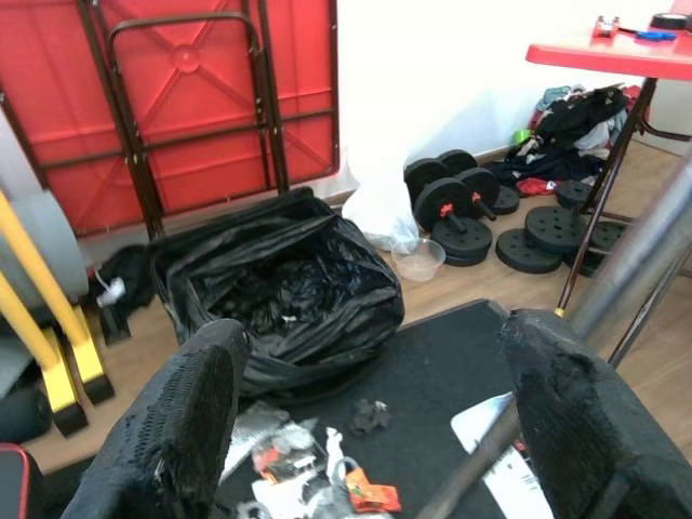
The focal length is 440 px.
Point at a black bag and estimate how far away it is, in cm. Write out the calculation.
Pixel: (284, 267)
Edges: (248, 210), (318, 393)
Size in the image = √((318 - 248)² + (393 - 210)²) = 196 px
Physical size ≈ 47.2 cm
Distance from the camera = focal length · physical size / size in the image = 440 · 47.2 / 196 = 106.0 cm
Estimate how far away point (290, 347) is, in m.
0.90
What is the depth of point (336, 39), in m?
1.25
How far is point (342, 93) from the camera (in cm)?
138.8
